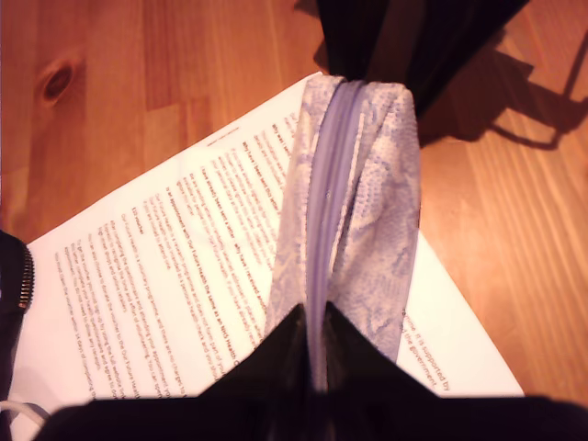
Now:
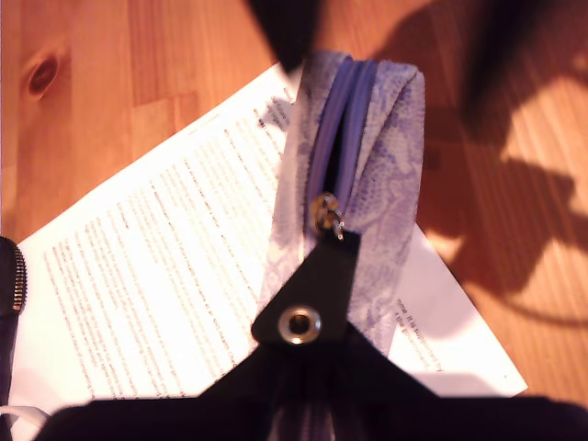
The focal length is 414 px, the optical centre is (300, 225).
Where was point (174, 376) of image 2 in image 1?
[178, 382]
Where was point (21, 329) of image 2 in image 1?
[25, 327]
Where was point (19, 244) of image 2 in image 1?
[29, 244]
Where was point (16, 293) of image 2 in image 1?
[22, 291]
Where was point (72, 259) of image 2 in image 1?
[81, 261]
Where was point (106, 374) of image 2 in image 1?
[109, 377]
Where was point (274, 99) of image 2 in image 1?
[293, 116]
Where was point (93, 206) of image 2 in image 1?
[106, 209]
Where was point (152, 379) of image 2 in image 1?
[156, 385]
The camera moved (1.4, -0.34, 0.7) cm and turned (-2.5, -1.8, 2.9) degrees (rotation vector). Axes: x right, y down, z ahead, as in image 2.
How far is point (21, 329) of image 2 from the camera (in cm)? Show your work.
In image 1: (25, 327)
Lens distortion: small
Corrected for the turn = (25, 327) rotated by (2.5, 1.8, -2.9) degrees = (51, 319)
Parallax in x = 51 - 21 = 30 px
Pixels from centre = 51 - 300 = -249 px
Depth = (focal length * move right - pixels from centre * move ahead) / parallax = (414 * 1.4 - (-249) * 0.7) / 30 = (579.6 - (-174.3)) / 30 = 753.9 / 30 = 25.1 cm
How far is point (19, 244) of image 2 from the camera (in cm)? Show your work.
In image 1: (29, 244)
Lens distortion: small
Corrected for the turn = (29, 244) rotated by (2.5, 1.8, -2.9) degrees = (48, 239)
Parallax in x = 48 - 19 = 29 px
Pixels from centre = 48 - 300 = -252 px
Depth = (focal length * move right - pixels from centre * move ahead) / parallax = (414 * 1.4 - (-252) * 0.7) / 29 = (579.6 - (-176.4)) / 29 = 756 / 29 = 26.1 cm
